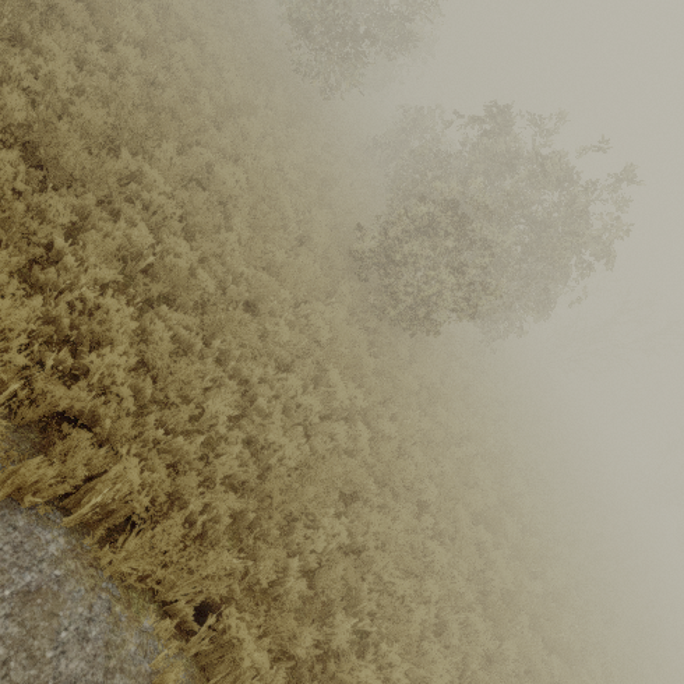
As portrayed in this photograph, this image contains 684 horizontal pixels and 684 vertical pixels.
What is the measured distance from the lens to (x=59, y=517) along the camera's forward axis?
367 cm

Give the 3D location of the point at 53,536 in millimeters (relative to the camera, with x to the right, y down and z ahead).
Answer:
(-2313, 1571, 3476)

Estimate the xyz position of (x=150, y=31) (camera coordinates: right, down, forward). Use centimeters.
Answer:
(-432, -695, 1054)

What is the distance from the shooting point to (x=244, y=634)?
13.2ft

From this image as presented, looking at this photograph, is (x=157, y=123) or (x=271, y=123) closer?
(x=157, y=123)

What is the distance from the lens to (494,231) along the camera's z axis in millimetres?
14239

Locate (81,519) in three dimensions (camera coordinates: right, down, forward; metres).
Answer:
(-2.34, 1.61, 3.90)

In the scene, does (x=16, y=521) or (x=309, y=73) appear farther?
(x=309, y=73)

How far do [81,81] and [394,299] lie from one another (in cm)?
766

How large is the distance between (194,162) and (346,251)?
554 cm

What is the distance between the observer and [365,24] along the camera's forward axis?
58.5 ft

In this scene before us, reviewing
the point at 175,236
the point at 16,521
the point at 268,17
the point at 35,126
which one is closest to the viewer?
the point at 16,521

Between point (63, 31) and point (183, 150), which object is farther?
point (183, 150)

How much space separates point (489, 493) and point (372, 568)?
6444mm

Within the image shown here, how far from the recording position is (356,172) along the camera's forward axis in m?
20.4

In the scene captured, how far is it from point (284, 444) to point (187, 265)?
306 centimetres

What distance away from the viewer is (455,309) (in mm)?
10977

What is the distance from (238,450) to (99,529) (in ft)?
6.51

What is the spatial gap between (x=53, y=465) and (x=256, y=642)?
2569 mm

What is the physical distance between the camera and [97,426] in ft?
14.9

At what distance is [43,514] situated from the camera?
3.54m

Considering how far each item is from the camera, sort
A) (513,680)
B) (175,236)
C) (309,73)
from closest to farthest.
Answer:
(175,236)
(513,680)
(309,73)

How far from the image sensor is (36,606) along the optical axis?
3.05 meters
